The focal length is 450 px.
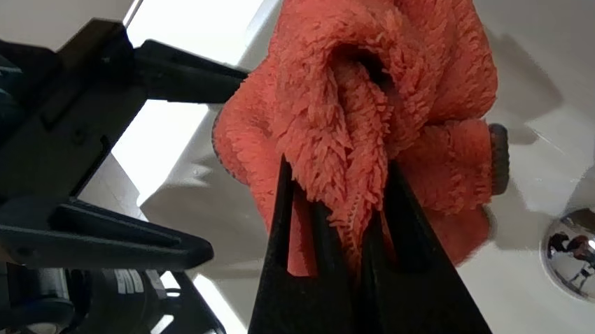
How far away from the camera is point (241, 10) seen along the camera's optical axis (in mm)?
467

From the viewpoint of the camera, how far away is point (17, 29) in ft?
3.77

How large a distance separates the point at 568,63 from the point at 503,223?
0.13 m

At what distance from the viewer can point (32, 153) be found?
0.551ft

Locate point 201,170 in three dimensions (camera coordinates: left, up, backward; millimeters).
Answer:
(89, -4, -419)

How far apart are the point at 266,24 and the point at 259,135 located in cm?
27.9

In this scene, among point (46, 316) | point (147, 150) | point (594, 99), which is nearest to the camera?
point (594, 99)

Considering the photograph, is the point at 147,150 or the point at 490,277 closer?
the point at 490,277

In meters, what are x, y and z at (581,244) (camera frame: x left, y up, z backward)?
(-0.204, -0.056, -0.321)

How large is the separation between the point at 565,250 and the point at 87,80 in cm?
33.0

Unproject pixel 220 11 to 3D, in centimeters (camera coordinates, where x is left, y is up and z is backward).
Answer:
(8.3, 16.8, -48.2)

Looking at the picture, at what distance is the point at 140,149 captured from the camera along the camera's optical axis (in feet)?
1.69

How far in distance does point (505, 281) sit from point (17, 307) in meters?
0.38

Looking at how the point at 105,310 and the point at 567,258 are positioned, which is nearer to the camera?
the point at 567,258

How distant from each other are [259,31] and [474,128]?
0.28 metres

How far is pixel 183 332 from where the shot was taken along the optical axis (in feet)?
1.54

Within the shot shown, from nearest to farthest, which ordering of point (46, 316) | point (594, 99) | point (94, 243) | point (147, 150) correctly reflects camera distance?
point (94, 243), point (594, 99), point (46, 316), point (147, 150)

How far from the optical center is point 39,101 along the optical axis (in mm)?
168

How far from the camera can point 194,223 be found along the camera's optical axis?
1.385 feet

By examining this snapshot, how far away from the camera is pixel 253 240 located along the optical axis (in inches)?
16.50

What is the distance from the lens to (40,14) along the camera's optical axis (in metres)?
1.17

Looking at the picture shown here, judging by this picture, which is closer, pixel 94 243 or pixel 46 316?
pixel 94 243

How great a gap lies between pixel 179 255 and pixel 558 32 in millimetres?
265
